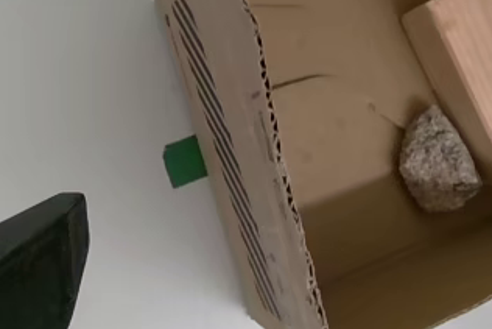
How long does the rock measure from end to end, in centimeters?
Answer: 5.9 centimetres end to end.
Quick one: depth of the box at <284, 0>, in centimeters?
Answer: Estimated at 38.2 centimetres.
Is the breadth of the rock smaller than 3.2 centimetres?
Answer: no
